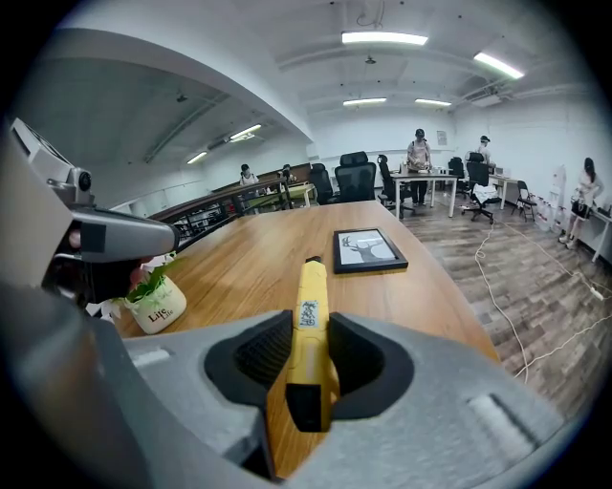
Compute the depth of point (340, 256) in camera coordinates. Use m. The distance from the camera to point (340, 256) is 0.33 m.
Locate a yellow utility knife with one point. (308, 326)
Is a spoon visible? No.
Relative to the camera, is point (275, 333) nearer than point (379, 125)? Yes.
